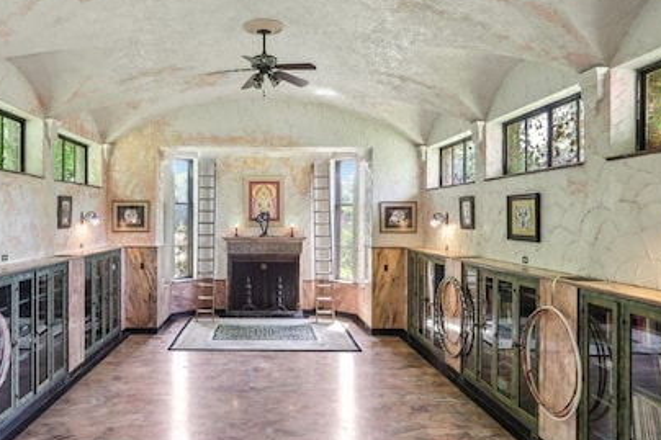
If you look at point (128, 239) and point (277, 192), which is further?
point (277, 192)

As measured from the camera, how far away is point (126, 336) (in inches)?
294

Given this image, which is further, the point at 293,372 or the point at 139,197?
the point at 139,197

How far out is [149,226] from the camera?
762 centimetres

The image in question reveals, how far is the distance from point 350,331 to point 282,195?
2.76 metres

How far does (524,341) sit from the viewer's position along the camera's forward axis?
433cm

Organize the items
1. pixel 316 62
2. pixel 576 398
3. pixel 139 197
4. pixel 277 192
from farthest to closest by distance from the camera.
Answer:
pixel 277 192
pixel 139 197
pixel 316 62
pixel 576 398

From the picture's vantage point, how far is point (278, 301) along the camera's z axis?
9.10m

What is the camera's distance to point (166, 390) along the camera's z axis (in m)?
5.22

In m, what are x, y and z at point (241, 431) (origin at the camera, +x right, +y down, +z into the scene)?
(-0.78, 1.82, 4.30)

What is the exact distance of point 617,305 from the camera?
3404 mm

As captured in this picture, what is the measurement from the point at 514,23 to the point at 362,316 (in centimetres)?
579

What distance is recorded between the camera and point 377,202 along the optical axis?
8.00 m

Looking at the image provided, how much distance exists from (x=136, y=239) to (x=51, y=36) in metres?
4.24

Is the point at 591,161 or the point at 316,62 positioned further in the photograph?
the point at 316,62

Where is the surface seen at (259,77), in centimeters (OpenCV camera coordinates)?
(-68, -134, 472)

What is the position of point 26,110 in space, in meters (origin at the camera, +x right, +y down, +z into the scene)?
(-3.21, -1.16, 4.97)

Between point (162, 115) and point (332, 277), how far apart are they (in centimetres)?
413

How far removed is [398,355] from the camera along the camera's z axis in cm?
696

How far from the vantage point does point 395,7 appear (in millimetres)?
4015

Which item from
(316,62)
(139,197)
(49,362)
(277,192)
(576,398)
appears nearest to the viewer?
(576,398)

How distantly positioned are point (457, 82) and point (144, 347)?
5291 mm

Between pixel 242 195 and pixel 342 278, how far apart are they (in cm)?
239
